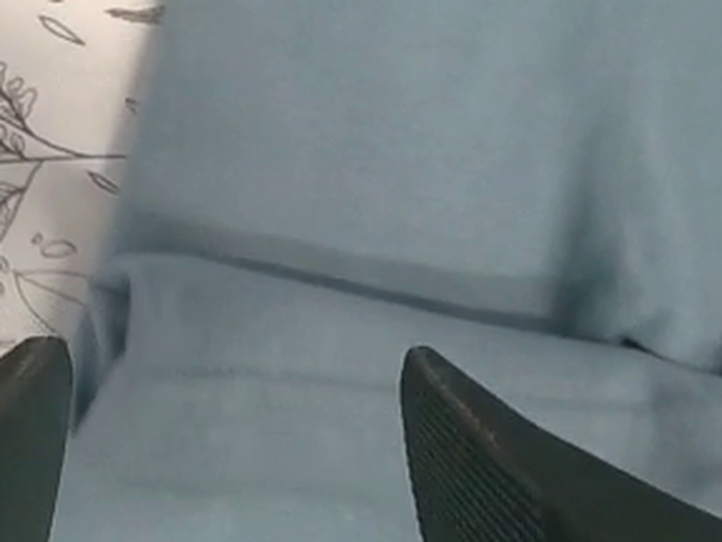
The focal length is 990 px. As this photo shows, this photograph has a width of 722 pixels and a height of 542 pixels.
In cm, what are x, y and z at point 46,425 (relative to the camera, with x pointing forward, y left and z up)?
(13.3, 4.4, -2.1)

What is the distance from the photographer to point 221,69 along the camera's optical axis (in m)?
0.19

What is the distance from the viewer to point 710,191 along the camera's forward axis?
250 millimetres

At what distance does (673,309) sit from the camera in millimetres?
257

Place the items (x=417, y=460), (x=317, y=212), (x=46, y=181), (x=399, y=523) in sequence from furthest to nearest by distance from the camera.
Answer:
(x=399, y=523)
(x=317, y=212)
(x=46, y=181)
(x=417, y=460)

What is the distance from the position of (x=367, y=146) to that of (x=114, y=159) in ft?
0.18

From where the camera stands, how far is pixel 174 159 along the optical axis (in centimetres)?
19.1

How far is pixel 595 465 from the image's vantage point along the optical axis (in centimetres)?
10.0

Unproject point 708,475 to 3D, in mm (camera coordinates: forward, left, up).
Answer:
(230, -77, -45)

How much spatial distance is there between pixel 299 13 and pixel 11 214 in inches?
2.69

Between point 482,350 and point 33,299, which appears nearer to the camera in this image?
point 33,299

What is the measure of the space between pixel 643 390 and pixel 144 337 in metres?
0.11

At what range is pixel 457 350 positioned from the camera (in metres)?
0.21

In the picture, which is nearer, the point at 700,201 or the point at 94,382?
the point at 94,382

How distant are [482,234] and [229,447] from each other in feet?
0.24

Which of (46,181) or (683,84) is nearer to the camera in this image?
(46,181)

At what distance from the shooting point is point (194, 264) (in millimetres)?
200

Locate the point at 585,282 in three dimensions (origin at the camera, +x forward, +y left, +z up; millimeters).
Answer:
(242, -53, -3)

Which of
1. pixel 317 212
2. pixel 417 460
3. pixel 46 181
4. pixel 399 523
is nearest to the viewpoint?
pixel 417 460

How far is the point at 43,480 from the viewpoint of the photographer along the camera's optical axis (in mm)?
132

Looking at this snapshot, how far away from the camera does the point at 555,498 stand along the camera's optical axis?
0.294 ft

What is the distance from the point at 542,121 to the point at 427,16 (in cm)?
3.8

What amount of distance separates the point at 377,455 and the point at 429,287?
0.04 meters
